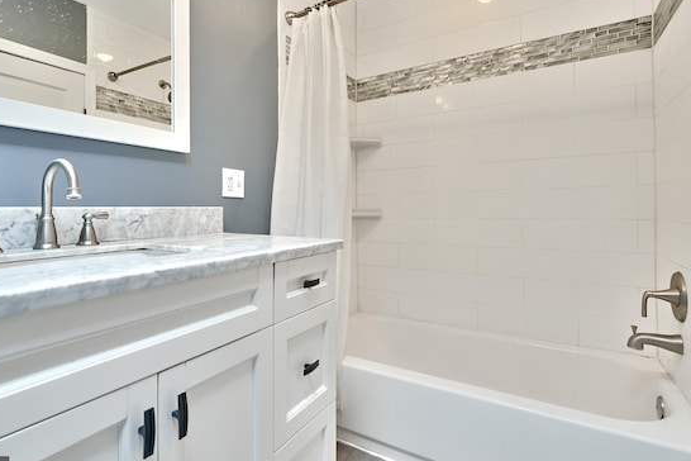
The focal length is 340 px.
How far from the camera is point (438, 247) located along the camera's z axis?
202 cm

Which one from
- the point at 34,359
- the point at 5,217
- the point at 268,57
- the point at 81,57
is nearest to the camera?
the point at 34,359

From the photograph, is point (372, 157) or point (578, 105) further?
point (372, 157)

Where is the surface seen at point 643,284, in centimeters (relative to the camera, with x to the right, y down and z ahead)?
(132, 23, 161)

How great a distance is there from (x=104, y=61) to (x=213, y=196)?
1.79 ft

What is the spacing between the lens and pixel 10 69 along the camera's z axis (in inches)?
30.5

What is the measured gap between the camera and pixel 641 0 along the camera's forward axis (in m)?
1.53

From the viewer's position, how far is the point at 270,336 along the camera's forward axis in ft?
2.65

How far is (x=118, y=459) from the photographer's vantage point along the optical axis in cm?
53

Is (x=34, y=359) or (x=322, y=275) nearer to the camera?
(x=34, y=359)

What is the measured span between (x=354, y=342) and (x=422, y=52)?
1.77m

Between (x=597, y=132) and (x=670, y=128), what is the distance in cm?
30

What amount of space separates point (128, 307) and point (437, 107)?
1.89 m

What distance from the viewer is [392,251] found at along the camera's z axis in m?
2.16

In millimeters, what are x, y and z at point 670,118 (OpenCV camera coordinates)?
(1223, -428, 1345)

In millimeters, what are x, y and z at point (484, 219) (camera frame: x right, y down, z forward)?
(745, -63, 1896)

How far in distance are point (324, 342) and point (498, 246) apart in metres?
1.23

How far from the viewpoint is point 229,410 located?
0.71 m

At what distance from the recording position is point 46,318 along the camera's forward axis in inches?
16.9

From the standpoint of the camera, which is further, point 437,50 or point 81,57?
point 437,50

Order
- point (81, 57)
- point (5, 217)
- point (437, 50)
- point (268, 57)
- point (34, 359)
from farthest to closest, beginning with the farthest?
point (437, 50), point (268, 57), point (81, 57), point (5, 217), point (34, 359)

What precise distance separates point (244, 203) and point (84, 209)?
61cm

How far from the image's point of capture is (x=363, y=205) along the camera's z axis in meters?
2.25
